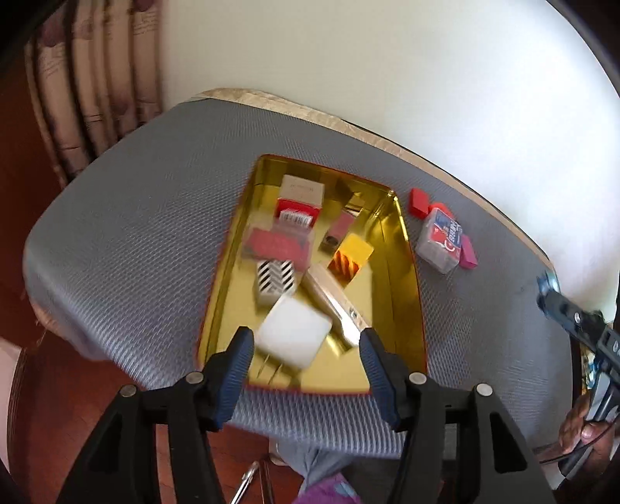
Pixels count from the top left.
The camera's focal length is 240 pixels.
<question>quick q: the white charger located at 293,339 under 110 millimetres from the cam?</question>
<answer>Nope.</answer>
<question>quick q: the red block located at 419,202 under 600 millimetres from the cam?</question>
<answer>Yep.</answer>
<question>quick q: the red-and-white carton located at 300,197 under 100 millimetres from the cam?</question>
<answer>Nope.</answer>
